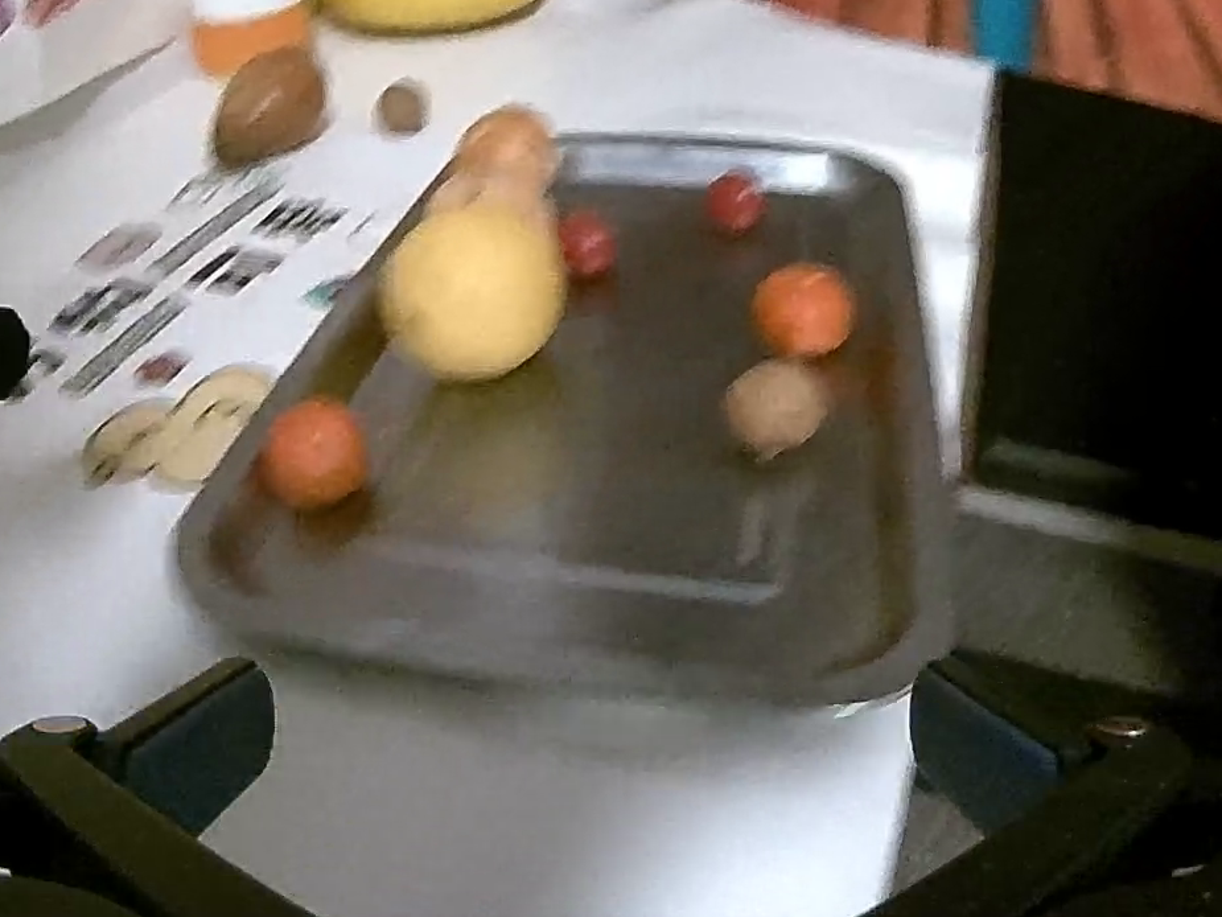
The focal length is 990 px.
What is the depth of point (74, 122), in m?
0.51
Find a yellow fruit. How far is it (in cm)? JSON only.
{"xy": [473, 291], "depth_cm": 29.7}
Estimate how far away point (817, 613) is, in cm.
24.5
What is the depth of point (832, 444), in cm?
29.7
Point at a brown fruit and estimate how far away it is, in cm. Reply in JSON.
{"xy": [275, 106], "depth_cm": 46.1}
